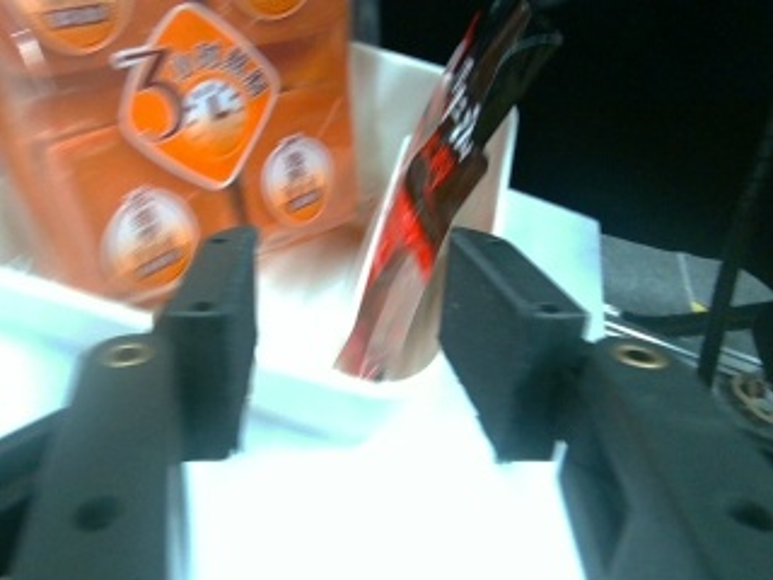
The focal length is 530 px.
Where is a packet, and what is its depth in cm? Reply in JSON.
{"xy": [163, 114], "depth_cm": 17.6}
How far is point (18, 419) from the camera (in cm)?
19.4
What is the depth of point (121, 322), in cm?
17.3
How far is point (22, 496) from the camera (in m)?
0.062
